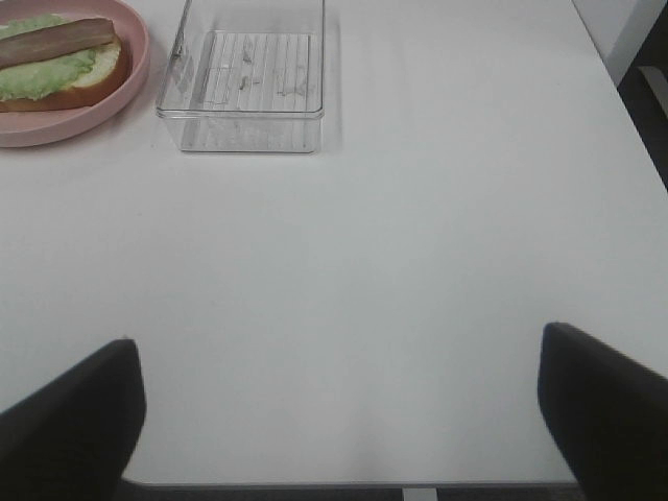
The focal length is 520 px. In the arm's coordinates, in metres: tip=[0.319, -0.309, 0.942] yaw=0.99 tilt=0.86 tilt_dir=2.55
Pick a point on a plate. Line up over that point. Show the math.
Plate: pixel (26, 127)
Where the gripper would land: (319, 459)
Gap right in the picture ≈ -0.252 m
Gap up in the picture ≈ 0.265 m
Picture right, in the arm's axes = (cos(yaw), sin(yaw)) = (cos(0.99), sin(0.99)) = (0.549, 0.836)
Picture up, in the arm's axes = (-sin(yaw), cos(yaw)) = (-0.836, 0.549)
Move = gap right × picture right + gap up × picture up = -0.252 × (0.549, 0.836) + 0.265 × (-0.836, 0.549) = (-0.360, -0.065) m
Goal = tip + move = (0.319, -0.309) + (-0.360, -0.065) = (-0.041, -0.374) m
Distance to move = √((-0.360)² + (-0.065)²) = 0.366 m
Lined up to begin with (within 0.02 m)? 0.366 ≥ 0.02, so no
